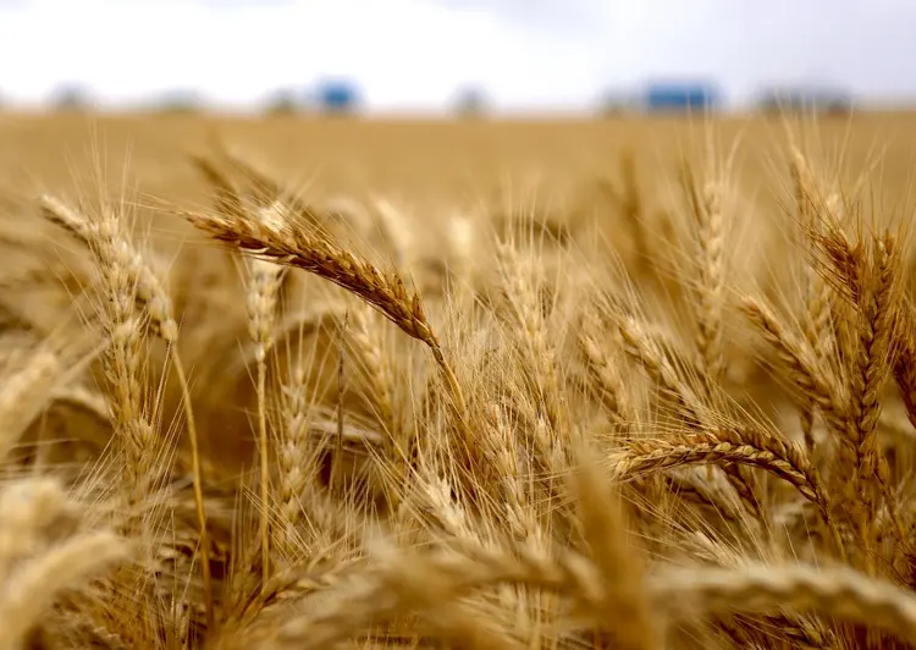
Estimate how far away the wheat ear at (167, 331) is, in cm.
47.0
